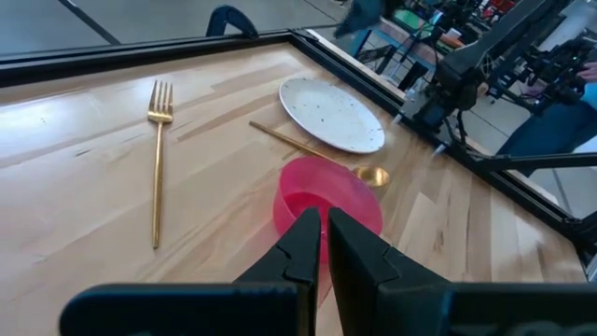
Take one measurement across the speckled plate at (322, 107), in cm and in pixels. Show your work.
Physical span ≈ 20.8 cm
Opposite edges: (280, 86), (382, 143)
Span in pixels = √((382 − 280)² + (143 − 86)²) = 117 px
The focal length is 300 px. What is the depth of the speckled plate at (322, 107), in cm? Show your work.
Distance = focal length × physical span ÷ span in pixels = 300 × 20.8 ÷ 117 = 53.3 cm
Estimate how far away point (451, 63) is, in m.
0.581
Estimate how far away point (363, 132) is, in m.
0.550
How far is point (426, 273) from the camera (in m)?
0.062
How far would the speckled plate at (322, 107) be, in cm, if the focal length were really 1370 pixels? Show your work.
Distance = focal length × physical span ÷ span in pixels = 1370 × 20.8 ÷ 117 = 243.6 cm
